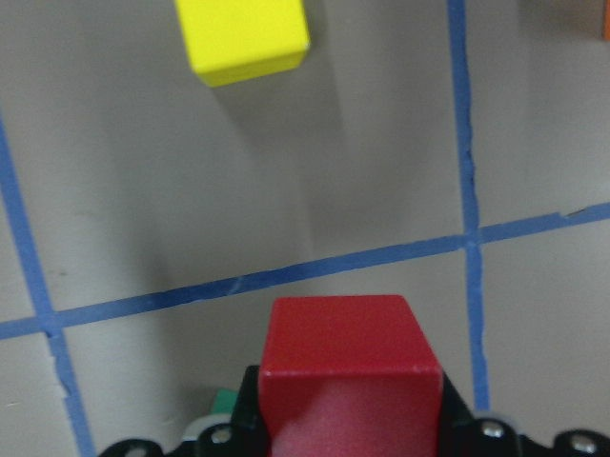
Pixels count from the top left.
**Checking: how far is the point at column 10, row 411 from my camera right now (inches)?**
approx. 10.3 in

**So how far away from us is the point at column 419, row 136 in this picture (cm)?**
approx. 24.4 cm

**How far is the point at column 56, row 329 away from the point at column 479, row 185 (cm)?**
approx. 25.5 cm

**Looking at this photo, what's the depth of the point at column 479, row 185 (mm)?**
approx. 255 mm

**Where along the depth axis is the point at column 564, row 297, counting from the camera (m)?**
approx. 0.278 m

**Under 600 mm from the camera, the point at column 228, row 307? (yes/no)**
yes

